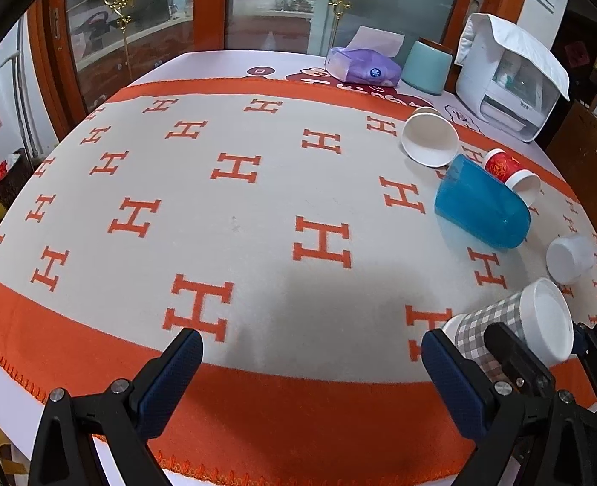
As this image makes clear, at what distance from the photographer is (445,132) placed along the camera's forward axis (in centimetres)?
26.4

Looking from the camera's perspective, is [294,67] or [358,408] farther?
[294,67]

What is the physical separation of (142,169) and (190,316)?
0.183m

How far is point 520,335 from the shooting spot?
9.5 centimetres

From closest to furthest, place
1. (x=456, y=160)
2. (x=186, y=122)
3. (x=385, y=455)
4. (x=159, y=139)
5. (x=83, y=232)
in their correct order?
1. (x=385, y=455)
2. (x=83, y=232)
3. (x=456, y=160)
4. (x=159, y=139)
5. (x=186, y=122)

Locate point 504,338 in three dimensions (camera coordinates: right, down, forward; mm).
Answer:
(106, 48, 98)

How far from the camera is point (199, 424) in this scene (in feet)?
0.404

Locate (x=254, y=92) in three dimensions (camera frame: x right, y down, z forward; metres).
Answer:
(-0.074, -0.246, 0.374)

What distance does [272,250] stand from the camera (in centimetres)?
20.2

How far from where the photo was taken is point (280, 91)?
384 millimetres

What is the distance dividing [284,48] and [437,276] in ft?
2.338

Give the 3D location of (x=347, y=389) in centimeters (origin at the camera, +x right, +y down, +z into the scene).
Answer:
(3.0, 9.2, 14.6)

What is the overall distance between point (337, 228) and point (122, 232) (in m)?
0.192

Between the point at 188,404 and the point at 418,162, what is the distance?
1.139 feet

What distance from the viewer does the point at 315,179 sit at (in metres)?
0.255

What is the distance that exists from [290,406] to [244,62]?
0.632m

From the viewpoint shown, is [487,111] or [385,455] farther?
[487,111]

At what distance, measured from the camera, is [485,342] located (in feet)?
0.365

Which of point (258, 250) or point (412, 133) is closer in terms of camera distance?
point (258, 250)

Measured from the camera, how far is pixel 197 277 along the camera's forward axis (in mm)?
182

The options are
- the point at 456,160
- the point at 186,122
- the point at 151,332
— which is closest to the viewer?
the point at 151,332

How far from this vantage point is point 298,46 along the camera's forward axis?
0.586m

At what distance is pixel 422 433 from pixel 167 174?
0.318 metres
